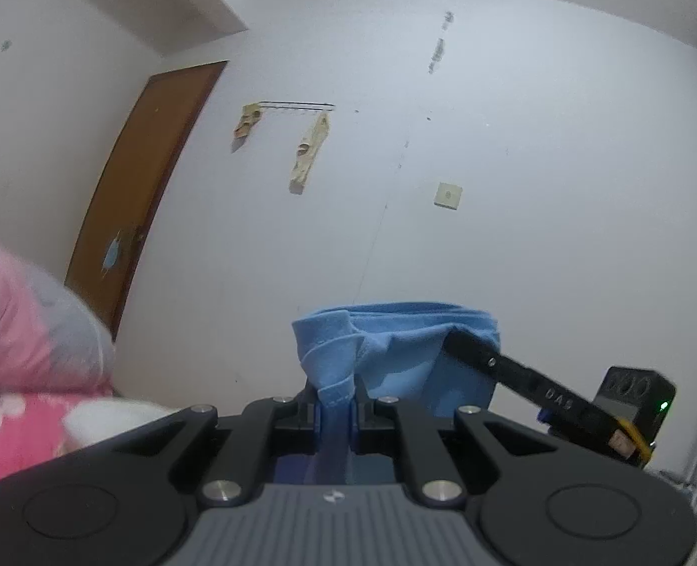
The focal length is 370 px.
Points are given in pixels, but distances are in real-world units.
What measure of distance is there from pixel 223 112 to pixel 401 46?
3.175 feet

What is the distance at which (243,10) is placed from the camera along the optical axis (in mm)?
1832

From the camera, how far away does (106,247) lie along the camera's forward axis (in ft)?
6.086

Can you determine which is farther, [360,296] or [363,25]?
[363,25]

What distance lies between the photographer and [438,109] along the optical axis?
1.296 metres

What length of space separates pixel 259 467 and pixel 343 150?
1.451m

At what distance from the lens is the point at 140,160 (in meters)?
1.901

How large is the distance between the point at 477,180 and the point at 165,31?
257.1cm

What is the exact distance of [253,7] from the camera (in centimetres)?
187.8

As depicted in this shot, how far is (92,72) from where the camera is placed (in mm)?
1751

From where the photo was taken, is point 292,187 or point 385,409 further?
point 292,187

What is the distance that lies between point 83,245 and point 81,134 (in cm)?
75.7

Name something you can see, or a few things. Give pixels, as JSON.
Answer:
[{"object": "soft blue cotton garment", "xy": [409, 348]}]

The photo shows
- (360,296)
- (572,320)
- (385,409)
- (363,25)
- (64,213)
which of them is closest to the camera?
(385,409)

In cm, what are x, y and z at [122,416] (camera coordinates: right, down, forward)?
(-29.5, 17.4, 39.9)

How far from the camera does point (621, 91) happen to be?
1033 millimetres

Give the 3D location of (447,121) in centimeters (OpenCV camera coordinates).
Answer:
(37.5, -60.9, 127.3)

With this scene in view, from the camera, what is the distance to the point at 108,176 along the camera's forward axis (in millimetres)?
2029
